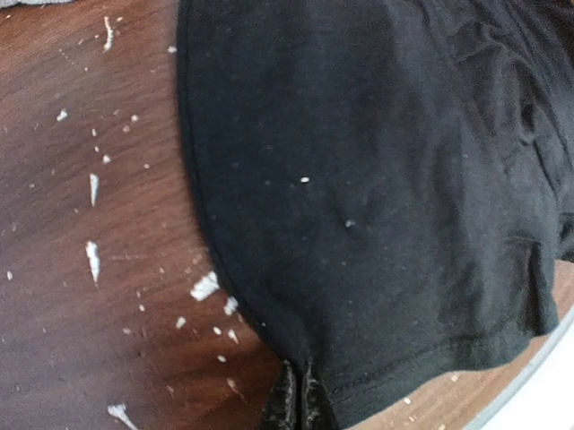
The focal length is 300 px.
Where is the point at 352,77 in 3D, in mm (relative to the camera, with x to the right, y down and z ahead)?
(21, -55, 104)

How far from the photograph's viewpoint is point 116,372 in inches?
3.17

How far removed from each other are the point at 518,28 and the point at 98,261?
0.871 ft

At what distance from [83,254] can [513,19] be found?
0.270 m

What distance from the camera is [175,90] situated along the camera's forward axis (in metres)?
0.086

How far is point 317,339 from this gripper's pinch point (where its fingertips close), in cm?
1.5

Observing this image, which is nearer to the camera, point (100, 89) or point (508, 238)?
point (100, 89)

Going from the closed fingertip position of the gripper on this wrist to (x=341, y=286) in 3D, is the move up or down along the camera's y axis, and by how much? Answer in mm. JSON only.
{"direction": "up", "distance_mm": 31}

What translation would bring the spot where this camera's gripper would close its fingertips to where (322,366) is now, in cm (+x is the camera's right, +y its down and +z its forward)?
(0.9, -0.2, 0.5)

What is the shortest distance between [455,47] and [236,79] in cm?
11.2

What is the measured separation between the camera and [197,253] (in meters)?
0.089

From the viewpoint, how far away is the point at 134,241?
8.4 cm

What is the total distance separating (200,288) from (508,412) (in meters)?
0.203

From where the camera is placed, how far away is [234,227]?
9.2 centimetres

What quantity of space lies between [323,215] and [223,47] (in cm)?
6.8

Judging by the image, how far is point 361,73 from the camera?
0.345ft

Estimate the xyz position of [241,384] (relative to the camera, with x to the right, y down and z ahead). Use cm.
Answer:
(-1.8, 5.5, 9.2)

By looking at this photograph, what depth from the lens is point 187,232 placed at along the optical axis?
0.289 feet

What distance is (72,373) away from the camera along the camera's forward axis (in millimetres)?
76

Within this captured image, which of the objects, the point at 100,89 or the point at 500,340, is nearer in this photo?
the point at 100,89

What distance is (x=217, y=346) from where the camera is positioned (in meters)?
0.090

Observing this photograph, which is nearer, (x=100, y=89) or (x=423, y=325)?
(x=100, y=89)

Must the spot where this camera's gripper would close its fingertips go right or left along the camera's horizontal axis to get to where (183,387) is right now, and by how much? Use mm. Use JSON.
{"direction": "left", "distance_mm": 39}

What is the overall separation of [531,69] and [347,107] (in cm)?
14.4

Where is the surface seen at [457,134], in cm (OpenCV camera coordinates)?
(7.1, -3.9, 11.5)
